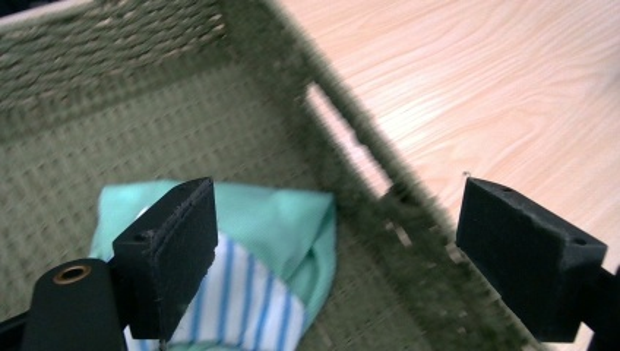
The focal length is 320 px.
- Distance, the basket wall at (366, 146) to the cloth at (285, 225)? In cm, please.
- 8.4 centimeters
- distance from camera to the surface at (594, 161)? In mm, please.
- 296 millimeters
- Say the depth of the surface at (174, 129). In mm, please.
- 270 millimeters
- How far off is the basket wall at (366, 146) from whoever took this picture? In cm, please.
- 15.6 centimeters
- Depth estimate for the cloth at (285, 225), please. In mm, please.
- 210 millimeters
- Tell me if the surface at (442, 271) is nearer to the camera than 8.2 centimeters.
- no
